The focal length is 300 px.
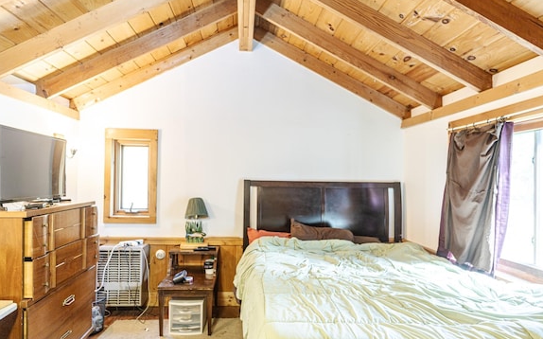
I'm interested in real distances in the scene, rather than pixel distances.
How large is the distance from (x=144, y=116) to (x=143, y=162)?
1.79 ft

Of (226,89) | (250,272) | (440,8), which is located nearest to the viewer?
(440,8)

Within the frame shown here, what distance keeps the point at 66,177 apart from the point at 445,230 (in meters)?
3.83

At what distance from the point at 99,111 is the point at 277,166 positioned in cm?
215

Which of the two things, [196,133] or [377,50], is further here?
[196,133]

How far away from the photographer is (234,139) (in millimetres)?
3483

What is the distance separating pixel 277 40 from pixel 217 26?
72 centimetres

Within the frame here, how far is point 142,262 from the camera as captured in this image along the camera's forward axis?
3155mm

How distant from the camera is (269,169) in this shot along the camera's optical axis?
3516 millimetres

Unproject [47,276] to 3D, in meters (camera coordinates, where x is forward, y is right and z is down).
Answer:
(1.88, -1.44, 0.69)

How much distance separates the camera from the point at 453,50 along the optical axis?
236 centimetres

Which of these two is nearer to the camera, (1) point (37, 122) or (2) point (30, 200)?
(2) point (30, 200)

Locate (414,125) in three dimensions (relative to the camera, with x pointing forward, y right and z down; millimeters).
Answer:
(3435, 1640, -506)

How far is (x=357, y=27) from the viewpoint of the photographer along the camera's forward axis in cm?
260

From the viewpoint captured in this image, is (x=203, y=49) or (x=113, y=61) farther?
(x=203, y=49)

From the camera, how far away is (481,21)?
1821 mm

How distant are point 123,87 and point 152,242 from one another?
5.87 ft

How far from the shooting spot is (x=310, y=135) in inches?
141

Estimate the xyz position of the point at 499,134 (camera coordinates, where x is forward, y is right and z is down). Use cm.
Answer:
(226, 171, -26)

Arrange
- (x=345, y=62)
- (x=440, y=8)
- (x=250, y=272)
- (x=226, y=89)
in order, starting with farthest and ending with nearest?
(x=226, y=89) → (x=345, y=62) → (x=250, y=272) → (x=440, y=8)

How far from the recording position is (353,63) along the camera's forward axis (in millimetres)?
2929

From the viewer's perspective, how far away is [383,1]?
2.16 meters

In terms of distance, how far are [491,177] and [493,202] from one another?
7.3 inches
